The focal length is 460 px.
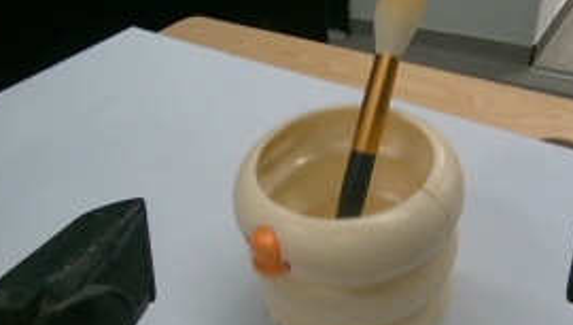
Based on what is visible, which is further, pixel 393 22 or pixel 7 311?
pixel 393 22

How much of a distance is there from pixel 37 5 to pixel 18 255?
1.024 m

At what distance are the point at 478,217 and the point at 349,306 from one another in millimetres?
140

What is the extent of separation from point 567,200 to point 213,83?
13.47 inches

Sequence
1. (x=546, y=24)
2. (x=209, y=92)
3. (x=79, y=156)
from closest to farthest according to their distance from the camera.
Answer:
(x=79, y=156) < (x=209, y=92) < (x=546, y=24)

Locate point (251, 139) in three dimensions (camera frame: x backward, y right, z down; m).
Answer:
(-0.400, -0.029, -0.019)

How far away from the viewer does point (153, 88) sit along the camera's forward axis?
0.496 metres

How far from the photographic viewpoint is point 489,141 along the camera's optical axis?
0.346 metres

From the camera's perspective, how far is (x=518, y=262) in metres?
0.257

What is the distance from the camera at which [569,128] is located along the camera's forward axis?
37.0 centimetres

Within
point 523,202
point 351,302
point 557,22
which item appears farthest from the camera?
point 557,22

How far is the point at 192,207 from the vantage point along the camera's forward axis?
13.51 inches

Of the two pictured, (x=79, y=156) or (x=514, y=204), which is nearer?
(x=514, y=204)

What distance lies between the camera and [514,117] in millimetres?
392

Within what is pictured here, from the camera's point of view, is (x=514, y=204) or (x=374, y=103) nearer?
(x=374, y=103)

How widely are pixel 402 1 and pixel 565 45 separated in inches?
66.12

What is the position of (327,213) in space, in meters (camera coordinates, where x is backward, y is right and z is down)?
(-0.244, 0.022, 0.027)

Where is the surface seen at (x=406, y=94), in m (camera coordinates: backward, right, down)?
(-0.450, 0.118, -0.066)

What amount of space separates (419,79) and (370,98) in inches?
10.88

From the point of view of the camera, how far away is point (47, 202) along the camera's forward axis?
1.232 ft

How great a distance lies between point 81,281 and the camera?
68 millimetres

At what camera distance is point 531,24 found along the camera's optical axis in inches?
57.74

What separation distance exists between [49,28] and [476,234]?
4.007 ft
